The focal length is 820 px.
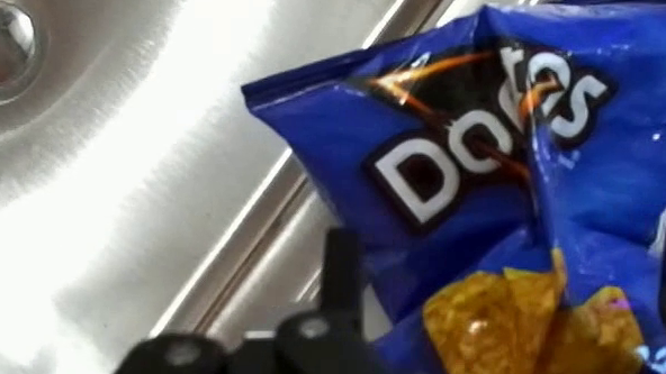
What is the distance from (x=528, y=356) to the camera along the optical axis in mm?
175

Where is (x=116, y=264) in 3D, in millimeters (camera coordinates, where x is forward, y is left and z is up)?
(392, 102, -37)

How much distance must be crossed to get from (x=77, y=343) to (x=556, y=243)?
28.0 cm

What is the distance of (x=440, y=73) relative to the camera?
0.200m

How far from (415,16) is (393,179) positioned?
0.161 meters

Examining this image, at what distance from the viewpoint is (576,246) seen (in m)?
0.180

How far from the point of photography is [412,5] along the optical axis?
13.84 inches

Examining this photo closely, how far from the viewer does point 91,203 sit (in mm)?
399

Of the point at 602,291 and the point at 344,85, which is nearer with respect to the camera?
the point at 602,291

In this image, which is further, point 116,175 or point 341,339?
point 116,175

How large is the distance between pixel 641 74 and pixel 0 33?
334 millimetres

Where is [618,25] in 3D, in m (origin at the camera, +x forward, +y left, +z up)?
(0.195, -0.069, 0.039)

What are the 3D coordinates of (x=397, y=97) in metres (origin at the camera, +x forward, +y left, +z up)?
(0.202, -0.016, 0.022)

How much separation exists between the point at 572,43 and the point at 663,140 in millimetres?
32

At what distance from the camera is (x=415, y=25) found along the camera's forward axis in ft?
1.124

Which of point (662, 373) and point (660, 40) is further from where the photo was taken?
point (660, 40)

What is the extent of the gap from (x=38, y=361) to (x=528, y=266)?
0.947 ft

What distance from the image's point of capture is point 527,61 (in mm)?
190

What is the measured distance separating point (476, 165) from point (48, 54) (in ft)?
0.928

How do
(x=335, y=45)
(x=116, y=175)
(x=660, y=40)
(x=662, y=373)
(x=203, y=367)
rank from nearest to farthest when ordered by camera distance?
(x=203, y=367) → (x=662, y=373) → (x=660, y=40) → (x=335, y=45) → (x=116, y=175)

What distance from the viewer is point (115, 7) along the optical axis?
0.402 m

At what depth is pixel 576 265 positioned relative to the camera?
17.7 cm

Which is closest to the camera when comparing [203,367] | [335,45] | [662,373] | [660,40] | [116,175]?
[203,367]
